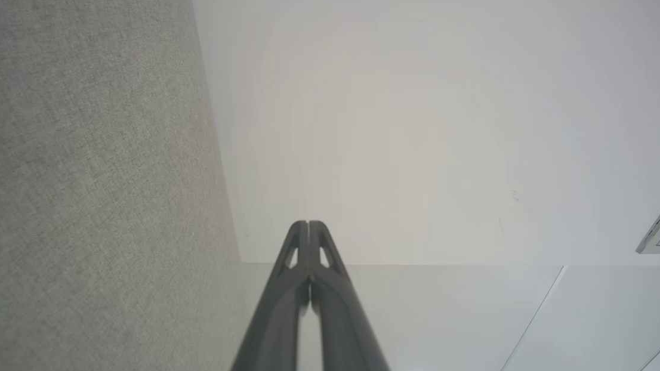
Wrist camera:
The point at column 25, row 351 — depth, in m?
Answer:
It's 0.121 meters away.
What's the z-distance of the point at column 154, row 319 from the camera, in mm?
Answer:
The point at column 154, row 319 sits about 222 millimeters away.
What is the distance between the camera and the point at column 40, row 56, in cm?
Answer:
The depth is 12.4 centimeters.
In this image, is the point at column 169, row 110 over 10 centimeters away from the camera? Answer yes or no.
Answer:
yes
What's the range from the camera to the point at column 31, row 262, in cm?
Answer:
Looks like 12.3 centimeters.
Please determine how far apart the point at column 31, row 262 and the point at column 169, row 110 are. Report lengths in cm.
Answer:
Roughly 15.8 centimeters.
